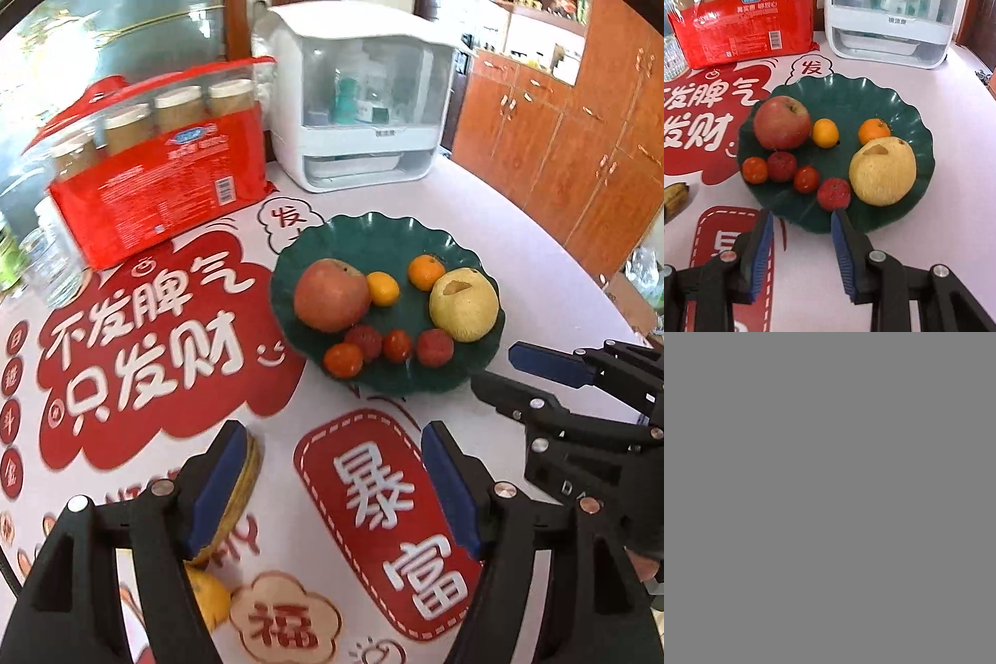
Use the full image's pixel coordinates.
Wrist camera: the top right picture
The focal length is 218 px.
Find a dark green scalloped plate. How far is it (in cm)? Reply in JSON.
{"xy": [854, 91], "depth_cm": 30.9}
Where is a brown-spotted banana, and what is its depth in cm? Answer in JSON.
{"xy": [675, 196], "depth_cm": 21.8}
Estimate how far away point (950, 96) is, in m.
0.327
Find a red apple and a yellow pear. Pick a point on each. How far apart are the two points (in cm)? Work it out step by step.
Red apple: at (782, 122), depth ≈ 22.7 cm
Yellow pear: at (883, 171), depth ≈ 18.1 cm
Offset in the image plane ≈ 10.4 cm
Depth offset = 22.7 - 18.1 = 4.6 cm
Distance = √(offset in the image plane² + depth offset²) = √(10.4² + 4.6²) = 11.4 cm
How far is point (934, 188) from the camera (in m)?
0.228
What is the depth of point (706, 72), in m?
0.414
